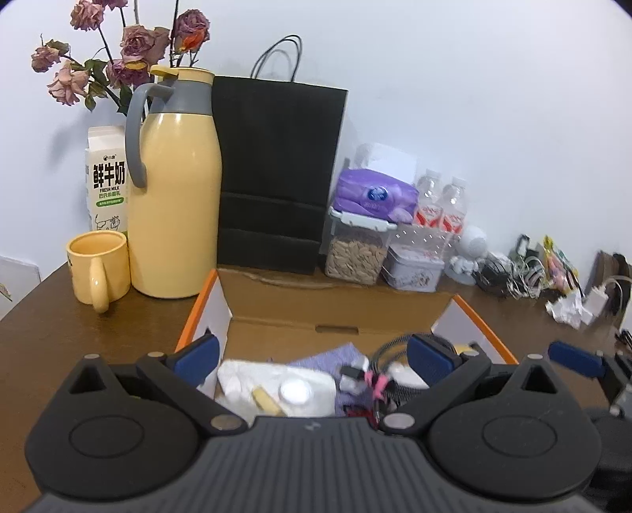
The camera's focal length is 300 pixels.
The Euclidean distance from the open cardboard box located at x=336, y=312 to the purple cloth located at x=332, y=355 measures 0.065 meters.
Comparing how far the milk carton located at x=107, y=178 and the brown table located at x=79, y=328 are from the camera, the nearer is the brown table.
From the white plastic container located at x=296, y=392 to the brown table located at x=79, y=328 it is 0.281 meters.
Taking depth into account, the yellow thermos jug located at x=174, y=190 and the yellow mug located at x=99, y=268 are 0.137 meters apart.
